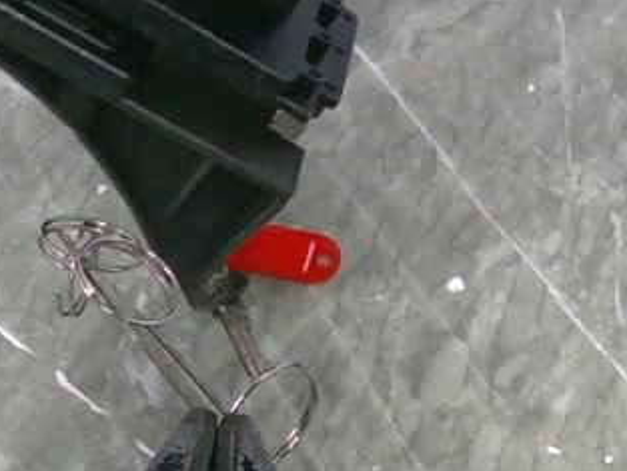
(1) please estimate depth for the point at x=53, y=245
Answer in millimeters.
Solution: Around 335 millimeters.
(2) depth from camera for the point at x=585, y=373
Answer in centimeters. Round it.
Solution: Around 30 centimeters.
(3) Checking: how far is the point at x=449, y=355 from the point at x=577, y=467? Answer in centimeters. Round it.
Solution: Around 6 centimeters.
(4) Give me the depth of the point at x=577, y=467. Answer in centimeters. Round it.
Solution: Around 28 centimeters.
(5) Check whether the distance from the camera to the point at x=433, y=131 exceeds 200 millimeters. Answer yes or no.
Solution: Yes.
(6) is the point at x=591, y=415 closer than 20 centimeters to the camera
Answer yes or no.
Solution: No.
